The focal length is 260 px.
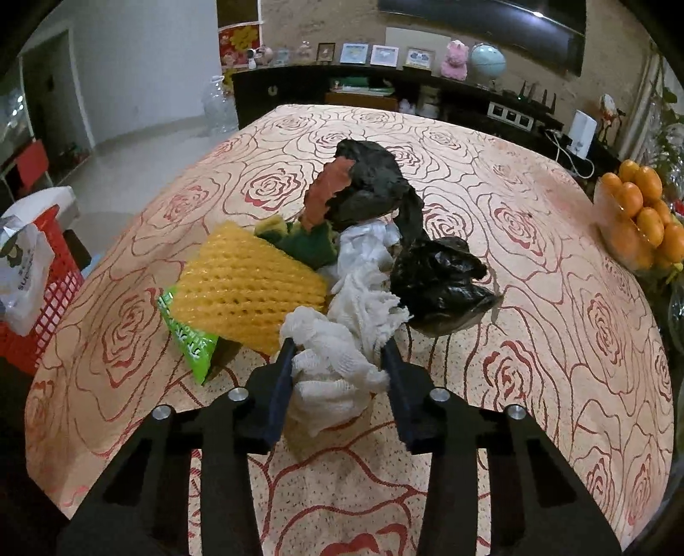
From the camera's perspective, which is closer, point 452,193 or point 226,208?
point 226,208

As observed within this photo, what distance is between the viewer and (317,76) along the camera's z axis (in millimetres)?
989

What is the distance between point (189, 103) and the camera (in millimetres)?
1544

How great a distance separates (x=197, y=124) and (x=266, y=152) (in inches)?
82.00

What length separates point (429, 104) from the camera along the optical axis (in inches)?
42.89

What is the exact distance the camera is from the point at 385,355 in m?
0.106

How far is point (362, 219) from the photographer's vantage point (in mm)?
157

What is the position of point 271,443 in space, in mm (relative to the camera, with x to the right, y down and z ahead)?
(-20, 47, 65)

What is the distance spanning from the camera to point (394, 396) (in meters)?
0.087

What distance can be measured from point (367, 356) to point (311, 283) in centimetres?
5.5

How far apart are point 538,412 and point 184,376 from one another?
0.708ft

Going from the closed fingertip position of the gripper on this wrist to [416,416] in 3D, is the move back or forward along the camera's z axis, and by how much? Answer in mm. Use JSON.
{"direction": "back", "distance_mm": 58}

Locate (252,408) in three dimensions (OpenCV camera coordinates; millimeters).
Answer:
(-28, 40, 73)

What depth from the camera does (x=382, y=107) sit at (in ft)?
3.534

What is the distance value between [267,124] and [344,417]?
18.34 inches

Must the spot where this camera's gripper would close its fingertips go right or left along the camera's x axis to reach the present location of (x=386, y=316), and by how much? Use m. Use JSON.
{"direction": "right", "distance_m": 0.020}

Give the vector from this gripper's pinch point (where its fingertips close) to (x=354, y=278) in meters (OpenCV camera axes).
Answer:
(0.006, -0.038, 0.001)

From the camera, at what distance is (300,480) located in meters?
0.099

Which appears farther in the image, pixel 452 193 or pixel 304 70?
pixel 304 70

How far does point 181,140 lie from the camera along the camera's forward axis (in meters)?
1.484

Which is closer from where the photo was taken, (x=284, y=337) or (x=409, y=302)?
(x=284, y=337)

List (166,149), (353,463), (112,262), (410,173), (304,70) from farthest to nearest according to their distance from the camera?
(166,149)
(304,70)
(410,173)
(112,262)
(353,463)

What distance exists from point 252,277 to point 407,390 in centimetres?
8.9

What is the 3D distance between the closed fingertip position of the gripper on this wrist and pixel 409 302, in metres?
0.046

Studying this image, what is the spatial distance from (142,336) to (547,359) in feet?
0.918

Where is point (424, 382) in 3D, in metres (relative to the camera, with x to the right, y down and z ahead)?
(0.030, 0.036, 0.086)

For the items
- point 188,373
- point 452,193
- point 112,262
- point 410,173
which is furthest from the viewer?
point 410,173
